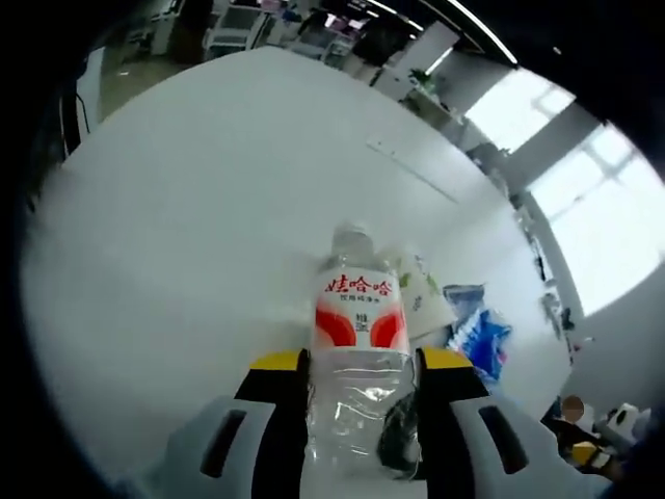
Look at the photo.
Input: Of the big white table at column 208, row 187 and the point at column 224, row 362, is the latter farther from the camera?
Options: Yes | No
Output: No
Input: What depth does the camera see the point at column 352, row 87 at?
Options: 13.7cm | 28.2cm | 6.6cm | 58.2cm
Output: 58.2cm
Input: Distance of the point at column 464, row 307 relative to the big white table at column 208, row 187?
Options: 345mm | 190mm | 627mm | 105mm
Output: 345mm
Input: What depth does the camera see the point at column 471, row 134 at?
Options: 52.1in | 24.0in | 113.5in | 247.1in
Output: 113.5in
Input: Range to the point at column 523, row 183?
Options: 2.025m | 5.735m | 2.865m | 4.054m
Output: 2.025m
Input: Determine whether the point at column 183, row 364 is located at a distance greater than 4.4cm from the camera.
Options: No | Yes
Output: Yes
